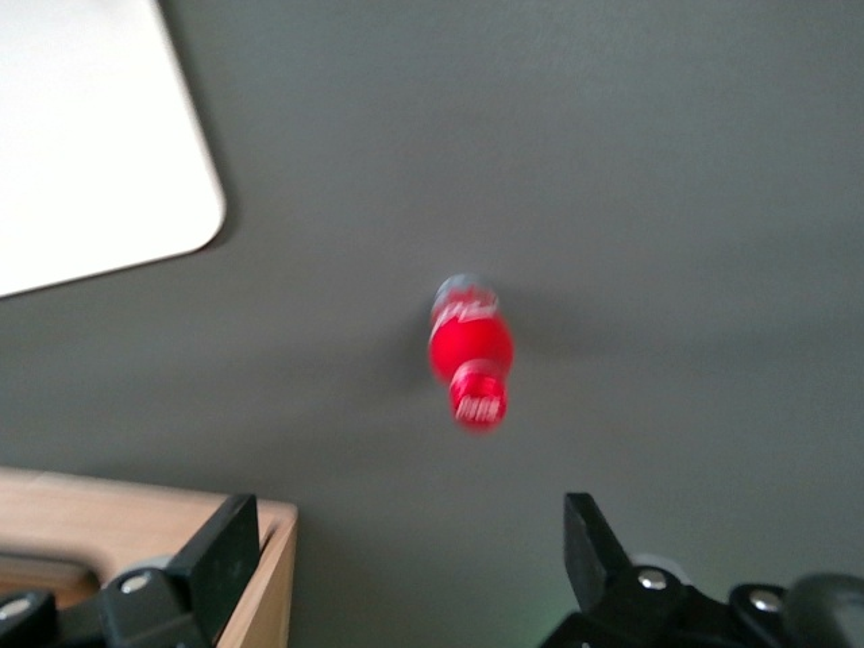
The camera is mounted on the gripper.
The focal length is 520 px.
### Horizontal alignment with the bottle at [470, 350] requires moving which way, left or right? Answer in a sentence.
With respect to the fingers, the bottle at [470, 350] is located on the right.

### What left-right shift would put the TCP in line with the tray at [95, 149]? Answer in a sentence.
Relative to the jaws, the side-to-side position of the tray at [95, 149] is 9.4 inches left.

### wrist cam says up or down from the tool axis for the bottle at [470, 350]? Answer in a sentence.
Seen from the hand camera, aiming at the bottle at [470, 350] calls for a shift up.

